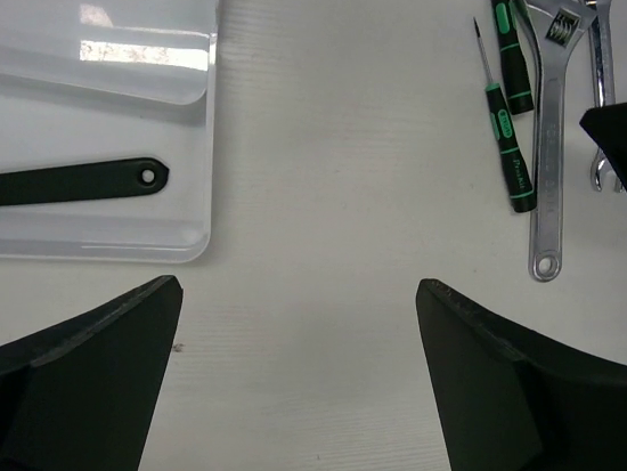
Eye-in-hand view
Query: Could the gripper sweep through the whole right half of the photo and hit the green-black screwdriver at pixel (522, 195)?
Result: yes
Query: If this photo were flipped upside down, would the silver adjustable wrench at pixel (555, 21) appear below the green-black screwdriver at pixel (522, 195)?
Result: yes
